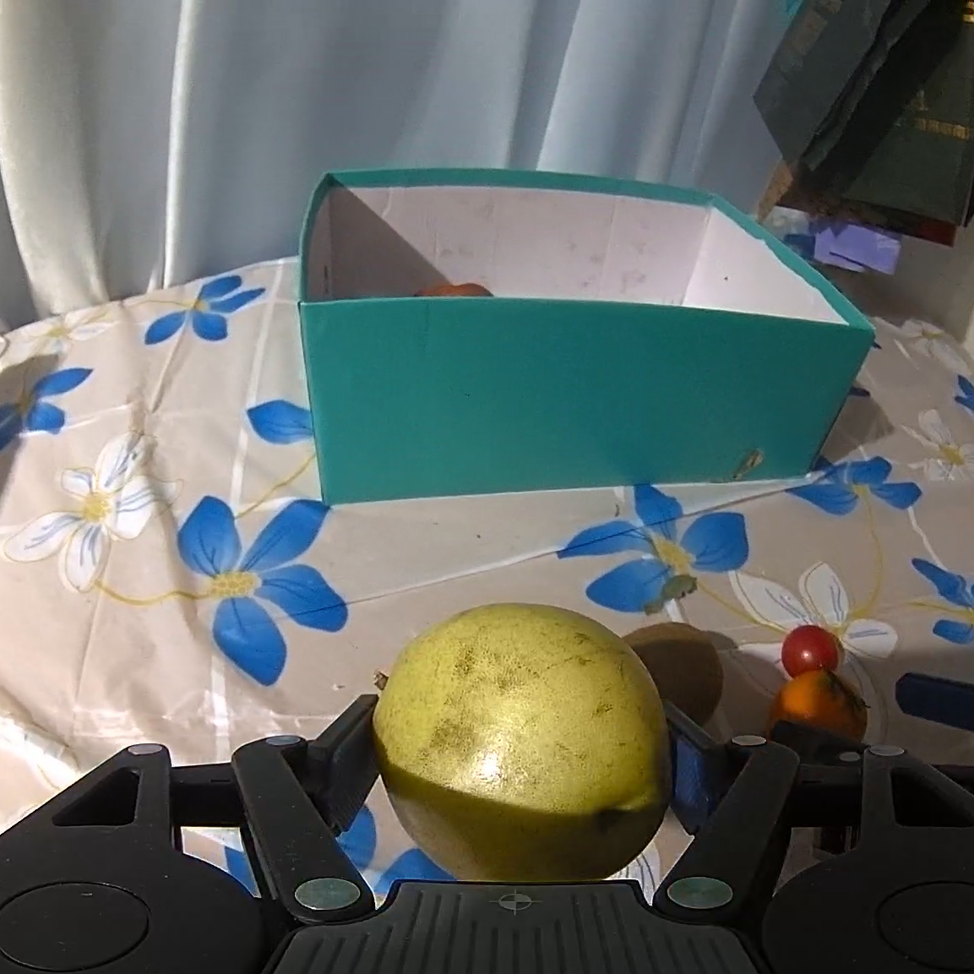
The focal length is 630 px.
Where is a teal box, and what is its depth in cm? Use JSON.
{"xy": [579, 398], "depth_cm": 27.8}
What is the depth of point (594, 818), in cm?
10.2
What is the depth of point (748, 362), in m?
0.277
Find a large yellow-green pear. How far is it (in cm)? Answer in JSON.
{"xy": [522, 740], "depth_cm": 10.3}
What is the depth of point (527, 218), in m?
0.399
